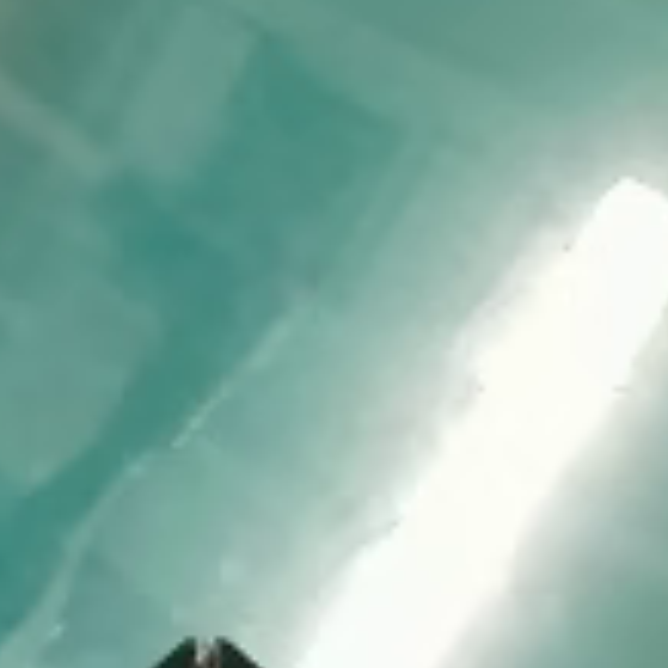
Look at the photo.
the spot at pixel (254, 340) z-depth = 45.9 cm
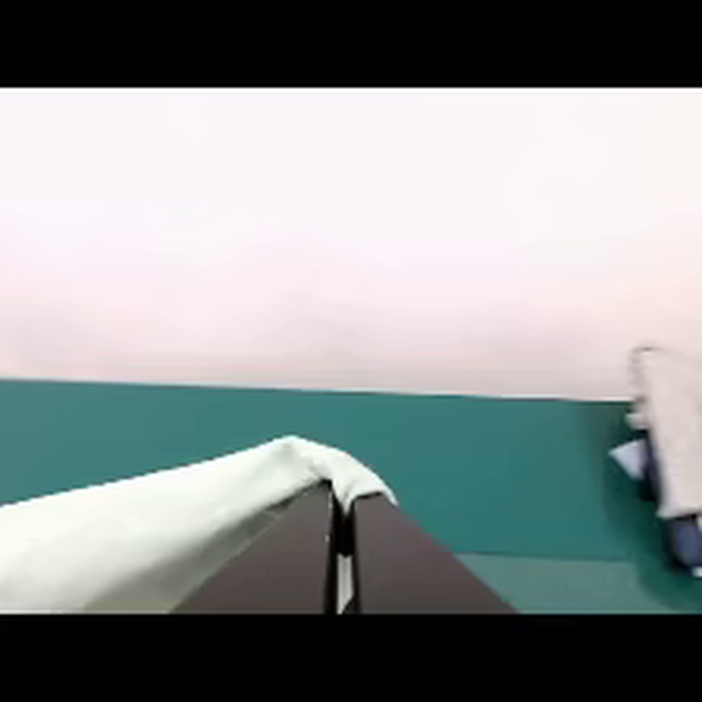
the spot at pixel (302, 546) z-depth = 12.7 cm
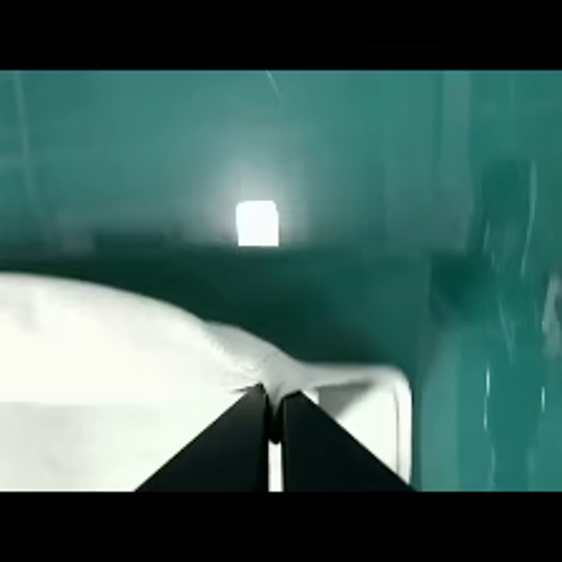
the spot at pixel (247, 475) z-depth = 10.9 cm
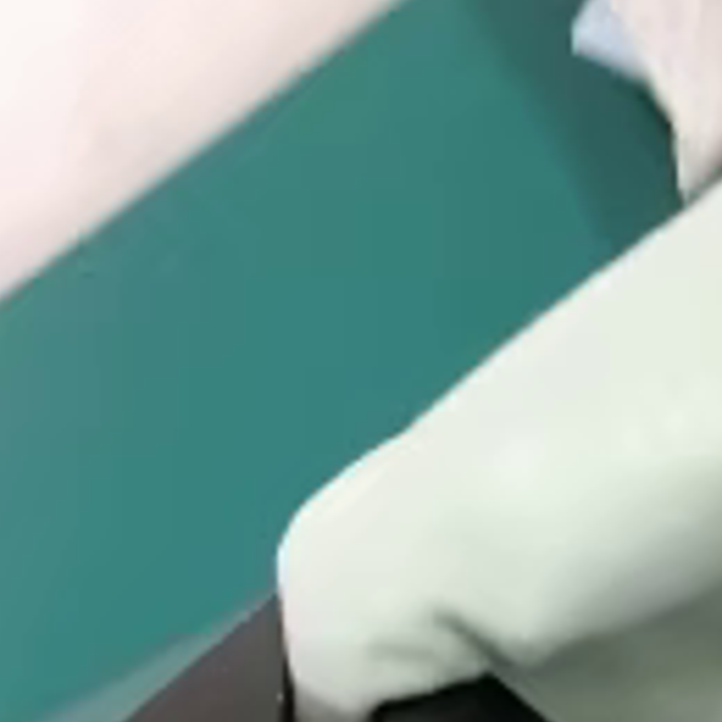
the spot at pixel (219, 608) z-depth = 61.2 cm
